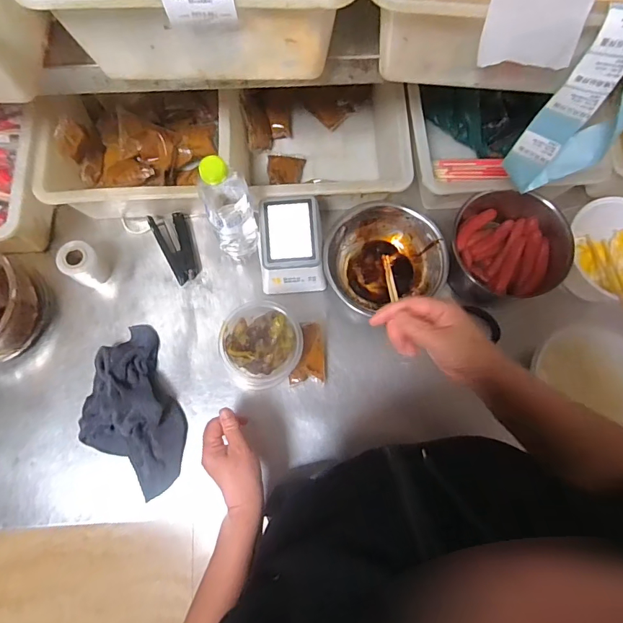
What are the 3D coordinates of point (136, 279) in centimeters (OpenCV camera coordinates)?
(-28.2, -5.2, 69.4)

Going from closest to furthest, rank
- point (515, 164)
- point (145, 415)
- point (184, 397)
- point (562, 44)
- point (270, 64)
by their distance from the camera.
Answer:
point (562, 44), point (270, 64), point (515, 164), point (145, 415), point (184, 397)

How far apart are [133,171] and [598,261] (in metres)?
0.741

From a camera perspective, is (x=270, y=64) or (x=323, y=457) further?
(x=323, y=457)

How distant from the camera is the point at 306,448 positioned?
63.7 centimetres

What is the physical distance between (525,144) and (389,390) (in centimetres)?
37.6

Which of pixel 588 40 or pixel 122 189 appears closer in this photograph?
pixel 588 40

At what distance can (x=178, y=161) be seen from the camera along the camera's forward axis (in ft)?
2.316

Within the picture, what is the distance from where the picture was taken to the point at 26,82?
16.40 inches

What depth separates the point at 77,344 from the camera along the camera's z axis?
2.187 ft

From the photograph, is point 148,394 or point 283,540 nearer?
point 283,540

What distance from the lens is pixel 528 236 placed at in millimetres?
668

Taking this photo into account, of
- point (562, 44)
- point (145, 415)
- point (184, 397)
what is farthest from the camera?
point (184, 397)

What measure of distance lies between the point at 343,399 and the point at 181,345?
265 mm

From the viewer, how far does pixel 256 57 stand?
413mm

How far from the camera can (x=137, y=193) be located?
2.042 feet

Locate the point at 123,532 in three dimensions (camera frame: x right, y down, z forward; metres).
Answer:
(-0.588, 0.692, 1.345)

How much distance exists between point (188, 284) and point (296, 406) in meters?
0.261

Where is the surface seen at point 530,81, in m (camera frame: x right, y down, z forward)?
(0.210, -0.220, 0.412)

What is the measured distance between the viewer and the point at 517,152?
1.546 ft

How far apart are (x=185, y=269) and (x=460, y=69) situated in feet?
1.552

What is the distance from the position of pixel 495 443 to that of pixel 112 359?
50.9cm

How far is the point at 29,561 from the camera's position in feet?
4.012
